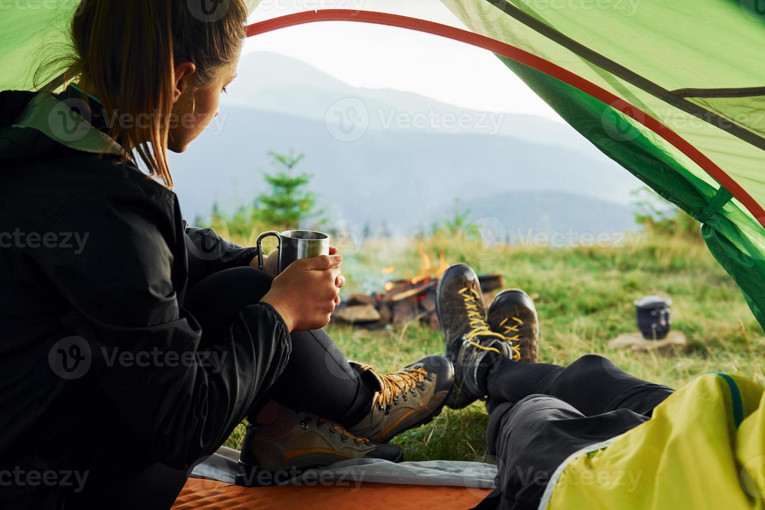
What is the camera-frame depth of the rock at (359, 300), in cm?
285.7
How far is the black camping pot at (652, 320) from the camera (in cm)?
265.2
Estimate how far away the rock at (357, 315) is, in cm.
277.0
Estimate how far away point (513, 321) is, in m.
1.95
